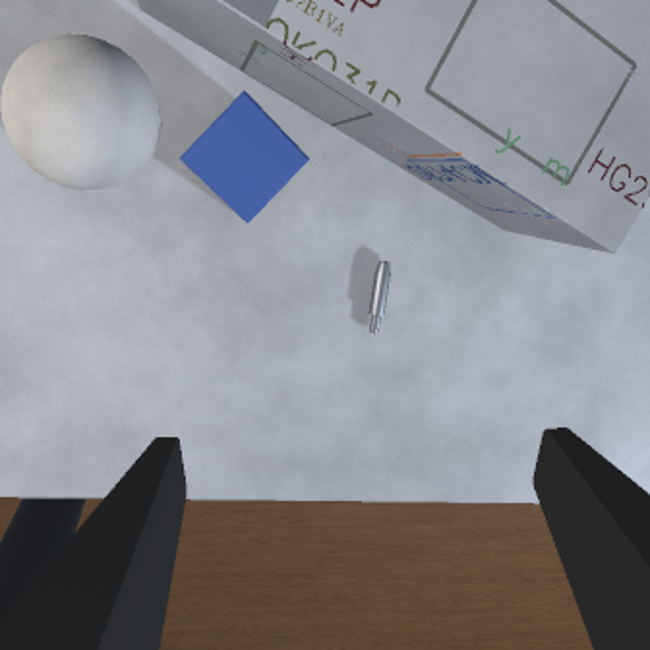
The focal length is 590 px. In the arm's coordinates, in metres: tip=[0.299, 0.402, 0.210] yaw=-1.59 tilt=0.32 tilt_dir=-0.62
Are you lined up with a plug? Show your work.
Plug: pixel (380, 295)
Going straight down, the gripper lands at: (252, 271)
Offset right in the picture ≈ 0.069 m
Offset up in the picture ≈ -0.016 m
Picture right, in the arm's axes = (cos(yaw), sin(yaw)) = (cos(-1.59), sin(-1.59)) = (-0.019, -1.000)
Picture up, in the arm's axes = (-sin(yaw), cos(yaw)) = (1.000, -0.019)
Move = offset right * picture right + offset up * picture up = 0.069 * (-0.019, -1.000) + (-0.016) * (1.000, -0.019) = (-0.017, -0.069) m
Goal = tip + move = (0.299, 0.402) + (-0.017, -0.069) = (0.282, 0.333) m
Length of the move = sqrt((-0.017)^2 + (-0.069)^2) = 0.071 m
Lined up (within 0.02 m)? 0.071 >= 0.02, so no
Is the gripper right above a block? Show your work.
Block: pixel (244, 157)
Going straight down, the gripper lands at: (252, 271)
Offset right in the picture ≈ -0.006 m
Offset up in the picture ≈ 0.059 m
Picture right, in the arm's axes = (cos(yaw), sin(yaw)) = (cos(-1.59), sin(-1.59)) = (-0.019, -1.000)
Picture up, in the arm's axes = (-sin(yaw), cos(yaw)) = (1.000, -0.019)
Move = offset right * picture right + offset up * picture up = -0.006 * (-0.019, -1.000) + 0.059 * (1.000, -0.019) = (0.059, 0.005) m
Goal = tip + move = (0.299, 0.402) + (0.059, 0.005) = (0.358, 0.407) m
Length of the move = sqrt(0.059^2 + 0.005^2) = 0.059 m
Lined up (within 0.02 m)? 0.059 >= 0.02, so no
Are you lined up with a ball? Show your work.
Ball: pixel (80, 113)
Going straight down, the gripper lands at: (252, 271)
Offset right in the picture ≈ -0.070 m
Offset up in the picture ≈ 0.076 m
Picture right, in the arm's axes = (cos(yaw), sin(yaw)) = (cos(-1.59), sin(-1.59)) = (-0.019, -1.000)
Picture up, in the arm's axes = (-sin(yaw), cos(yaw)) = (1.000, -0.019)
Move = offset right * picture right + offset up * picture up = -0.070 * (-0.019, -1.000) + 0.076 * (1.000, -0.019) = (0.077, 0.069) m
Goal = tip + move = (0.299, 0.402) + (0.077, 0.069) = (0.376, 0.471) m
Length of the move = sqrt(0.077^2 + 0.069^2) = 0.103 m
Lined up (within 0.02 m)? 0.103 >= 0.02, so no
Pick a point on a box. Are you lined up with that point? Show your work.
Box: pixel (469, 0)
Going straight down, the gripper lands at: (252, 271)
Offset right in the picture ≈ 0.074 m
Offset up in the picture ≈ 0.113 m
Picture right, in the arm's axes = (cos(yaw), sin(yaw)) = (cos(-1.59), sin(-1.59)) = (-0.019, -1.000)
Picture up, in the arm's axes = (-sin(yaw), cos(yaw)) = (1.000, -0.019)
Move = offset right * picture right + offset up * picture up = 0.074 * (-0.019, -1.000) + 0.113 * (1.000, -0.019) = (0.112, -0.076) m
Goal = tip + move = (0.299, 0.402) + (0.112, -0.076) = (0.411, 0.326) m
Length of the move = sqrt(0.112^2 + (-0.076)^2) = 0.135 m
Lined up (within 0.02 m)? 0.135 >= 0.02, so no
